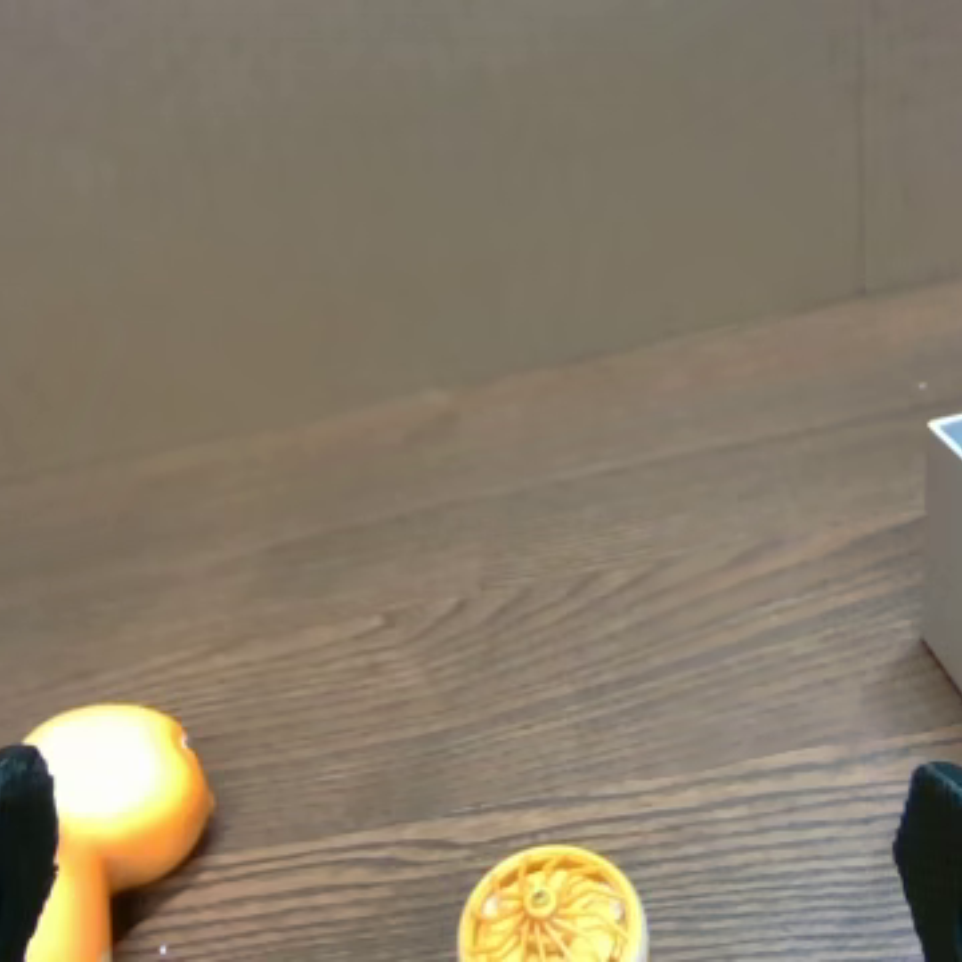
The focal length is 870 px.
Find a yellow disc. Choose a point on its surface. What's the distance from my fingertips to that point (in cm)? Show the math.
Where the fingertips would meet: pixel (477, 791), depth ≈ 9.5 cm
Yellow disc: pixel (554, 904), depth ≈ 23.7 cm
Ahead = object depth - fingertip depth = 23.7 - 9.5 = 14.2 cm
Right of the fingertips ≈ 2.0 cm
Down from the fingertips ≈ 8.1 cm
Straight-line distance = √(ahead² + right² + down²) = √(14.2² + 2.0² + 8.1²) = 16.5 cm
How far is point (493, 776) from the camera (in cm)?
31.0
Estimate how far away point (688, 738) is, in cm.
30.5
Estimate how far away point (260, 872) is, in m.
0.296
